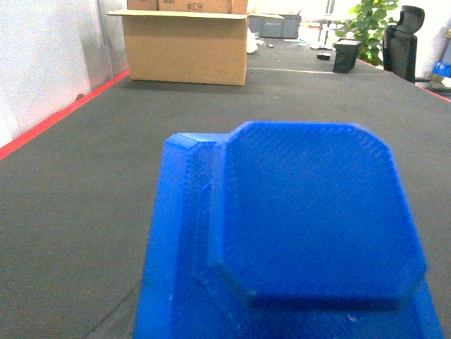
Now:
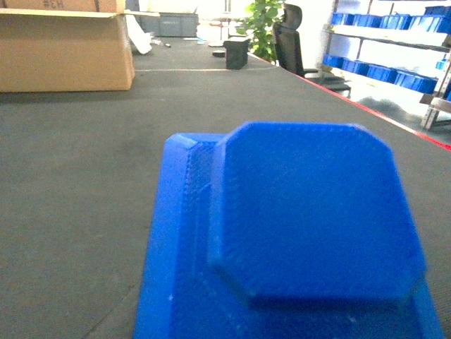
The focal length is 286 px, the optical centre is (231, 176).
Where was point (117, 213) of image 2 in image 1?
hidden
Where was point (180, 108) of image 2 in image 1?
[293, 106]
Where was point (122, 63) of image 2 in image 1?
[242, 61]
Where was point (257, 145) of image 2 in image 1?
moved
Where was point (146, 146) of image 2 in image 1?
hidden
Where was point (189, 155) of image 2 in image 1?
moved
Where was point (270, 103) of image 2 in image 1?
[385, 110]
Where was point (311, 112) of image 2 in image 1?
[433, 123]
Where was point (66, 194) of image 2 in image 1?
hidden
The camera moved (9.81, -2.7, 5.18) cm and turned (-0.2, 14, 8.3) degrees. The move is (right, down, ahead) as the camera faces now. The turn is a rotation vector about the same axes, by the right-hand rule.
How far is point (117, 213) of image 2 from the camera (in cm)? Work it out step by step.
In image 1: hidden, so can't triangulate
Depth by eye ≈ 43.9 cm
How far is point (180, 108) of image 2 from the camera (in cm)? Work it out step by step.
In image 1: (293, 106)
Lens distortion: small
Without the rotation = (293, 106) rotated by (0.2, -14, -8.3) degrees = (212, 103)
Parallax in x = 212 - 180 = 32 px
Pixels from centre = 212 - 231 = -19 px
Depth = (focal length × move right - pixels from centre × move ahead) / parallax = (286 × 9.81 - (-19) × 5.18) / 32 = (2805.66 - (-98.42)) / 32 = 2904.08 / 32 = 90.8 cm
